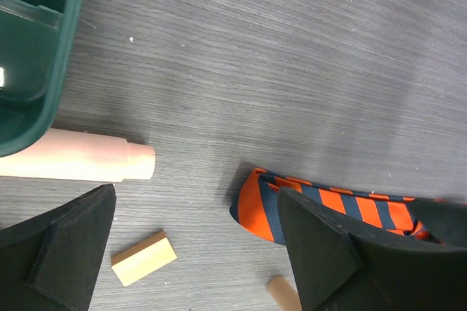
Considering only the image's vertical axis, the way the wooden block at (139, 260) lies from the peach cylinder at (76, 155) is down.
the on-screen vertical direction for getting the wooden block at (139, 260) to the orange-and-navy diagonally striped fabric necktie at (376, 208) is up
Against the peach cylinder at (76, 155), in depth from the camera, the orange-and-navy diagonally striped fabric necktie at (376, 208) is farther.
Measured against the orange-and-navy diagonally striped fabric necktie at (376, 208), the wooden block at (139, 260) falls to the left in the image.
